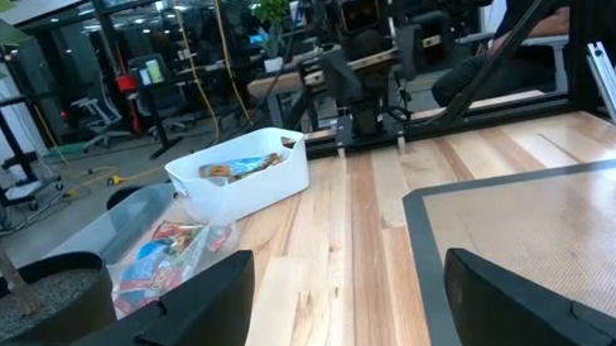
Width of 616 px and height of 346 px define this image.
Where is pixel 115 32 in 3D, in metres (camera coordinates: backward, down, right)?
(-4.331, -1.448, -1.988)

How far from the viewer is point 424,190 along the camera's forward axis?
538 millimetres

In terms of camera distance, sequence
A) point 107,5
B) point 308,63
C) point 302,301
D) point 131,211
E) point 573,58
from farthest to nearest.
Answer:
1. point 107,5
2. point 573,58
3. point 131,211
4. point 308,63
5. point 302,301

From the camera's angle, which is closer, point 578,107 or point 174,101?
point 578,107

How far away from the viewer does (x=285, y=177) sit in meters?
0.60

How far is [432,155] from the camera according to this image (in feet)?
2.11

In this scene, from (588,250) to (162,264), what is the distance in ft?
1.34

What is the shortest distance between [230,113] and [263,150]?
12.513 ft

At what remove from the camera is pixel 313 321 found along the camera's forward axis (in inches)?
13.72

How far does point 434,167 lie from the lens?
597 mm

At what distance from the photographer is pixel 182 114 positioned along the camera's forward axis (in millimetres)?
4637

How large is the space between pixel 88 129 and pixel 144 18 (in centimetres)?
142.7

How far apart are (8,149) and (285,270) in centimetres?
458.4

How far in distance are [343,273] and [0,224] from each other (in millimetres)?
4043

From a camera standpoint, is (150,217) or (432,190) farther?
(150,217)

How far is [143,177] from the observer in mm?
3711

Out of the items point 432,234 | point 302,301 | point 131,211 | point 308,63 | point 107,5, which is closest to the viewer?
point 302,301

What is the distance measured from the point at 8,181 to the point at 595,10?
471.5 centimetres

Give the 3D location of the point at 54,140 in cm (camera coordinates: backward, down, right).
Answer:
(-463.5, -35.6, -283.9)

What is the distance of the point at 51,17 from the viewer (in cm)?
434.6

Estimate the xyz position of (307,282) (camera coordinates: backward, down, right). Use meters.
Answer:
(-0.405, 0.110, -0.001)

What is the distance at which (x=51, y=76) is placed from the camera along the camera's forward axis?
14.740 ft

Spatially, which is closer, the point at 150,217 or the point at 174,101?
the point at 150,217
